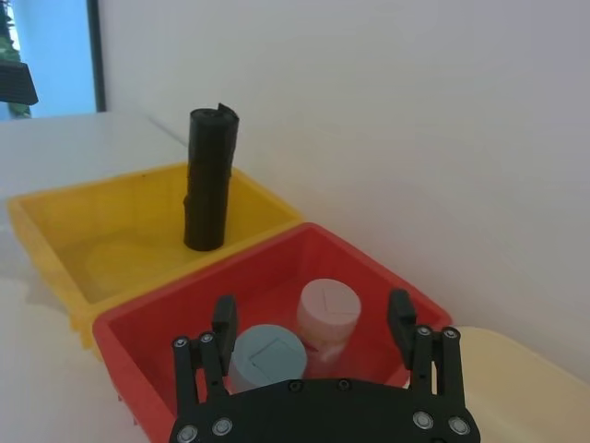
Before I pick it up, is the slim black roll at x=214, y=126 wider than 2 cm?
Yes.
